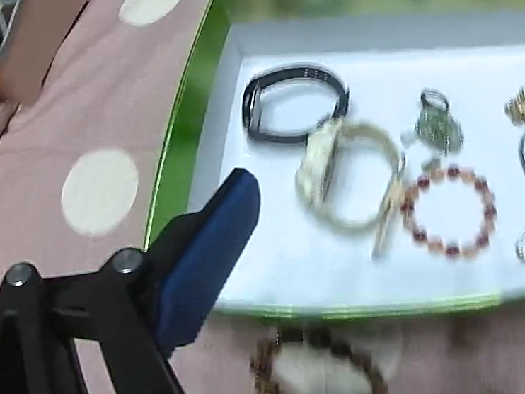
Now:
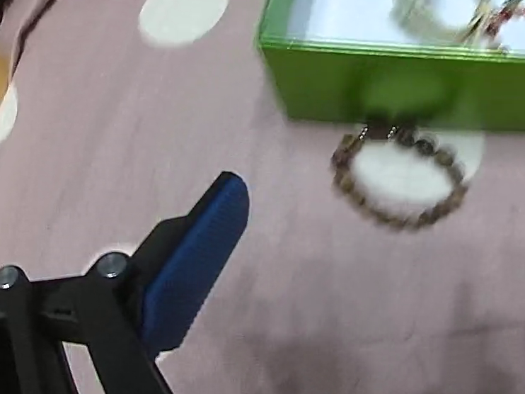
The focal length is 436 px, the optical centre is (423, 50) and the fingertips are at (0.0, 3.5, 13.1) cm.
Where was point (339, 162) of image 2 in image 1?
[258, 370]
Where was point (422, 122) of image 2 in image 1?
[334, 326]
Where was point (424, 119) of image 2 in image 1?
[336, 324]
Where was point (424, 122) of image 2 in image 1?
[336, 326]
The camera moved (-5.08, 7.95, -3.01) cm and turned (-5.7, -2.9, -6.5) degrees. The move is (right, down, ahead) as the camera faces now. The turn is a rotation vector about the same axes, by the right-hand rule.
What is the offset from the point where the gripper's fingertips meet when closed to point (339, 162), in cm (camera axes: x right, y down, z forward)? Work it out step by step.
In image 1: (258, 370)
Lens distortion: too large to triangulate
Depth by eye ≈ 22.0 cm
Right of the camera ≈ -4.4 cm
Down from the camera ≈ 5.9 cm
From the fingertips = (right, down, depth) − fingertips = (-4.4, 5.9, 22.0) − (0.0, 3.5, 13.1) = (-4.4, 2.4, 8.9) cm
Would the fingertips close on that exact spot? no
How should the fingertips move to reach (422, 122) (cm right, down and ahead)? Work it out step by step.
In image 1: (334, 326)
Lens distortion: too large to triangulate
Depth by eye ≈ 23.3 cm
Right of the camera = (x − centre x) × depth ÷ focal length = (422 − 423) × 23.3 ÷ 436 = -0.1 cm
Down from the camera = (y − centre y) × depth ÷ focal length = (122 − 50) × 23.3 ÷ 436 = 3.8 cm
From the fingertips = (right, down, depth) − fingertips = (-0.1, 3.8, 23.3) − (0.0, 3.5, 13.1) = (-0.1, 0.3, 10.2) cm
Would the fingertips close on that exact spot? no
